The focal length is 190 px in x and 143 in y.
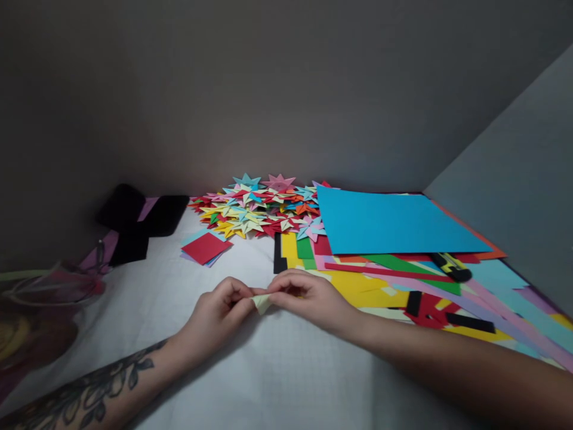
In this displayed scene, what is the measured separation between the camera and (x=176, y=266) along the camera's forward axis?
32.8 cm

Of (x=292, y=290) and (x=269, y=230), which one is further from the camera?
(x=269, y=230)

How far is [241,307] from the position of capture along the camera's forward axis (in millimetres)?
236

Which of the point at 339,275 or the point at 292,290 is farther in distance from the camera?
the point at 339,275

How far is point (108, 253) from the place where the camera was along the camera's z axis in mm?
339

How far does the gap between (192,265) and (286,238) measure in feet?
0.64

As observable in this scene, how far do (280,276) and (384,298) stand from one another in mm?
178

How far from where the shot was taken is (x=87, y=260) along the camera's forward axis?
32.2cm

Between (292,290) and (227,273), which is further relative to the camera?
(227,273)

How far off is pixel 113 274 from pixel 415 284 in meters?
0.52

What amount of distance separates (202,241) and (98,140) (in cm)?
68.4

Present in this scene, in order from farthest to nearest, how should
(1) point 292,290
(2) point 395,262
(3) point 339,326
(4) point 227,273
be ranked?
(2) point 395,262, (4) point 227,273, (1) point 292,290, (3) point 339,326

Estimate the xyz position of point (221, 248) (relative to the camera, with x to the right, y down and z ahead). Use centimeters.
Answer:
(-13.1, 8.8, 36.1)

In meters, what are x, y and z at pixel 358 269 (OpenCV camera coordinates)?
(0.123, 0.127, 0.344)

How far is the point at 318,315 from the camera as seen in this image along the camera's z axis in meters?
0.23

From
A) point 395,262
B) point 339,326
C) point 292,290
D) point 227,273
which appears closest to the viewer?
point 339,326

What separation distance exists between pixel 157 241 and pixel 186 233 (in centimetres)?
6.2

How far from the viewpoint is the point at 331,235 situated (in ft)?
1.23

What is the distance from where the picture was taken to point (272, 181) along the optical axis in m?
0.47

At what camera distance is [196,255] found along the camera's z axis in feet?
1.13

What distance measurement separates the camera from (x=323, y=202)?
42.7 centimetres

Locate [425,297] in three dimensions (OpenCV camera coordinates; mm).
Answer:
(217, 174, 323)

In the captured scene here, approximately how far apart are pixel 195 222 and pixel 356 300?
374 mm
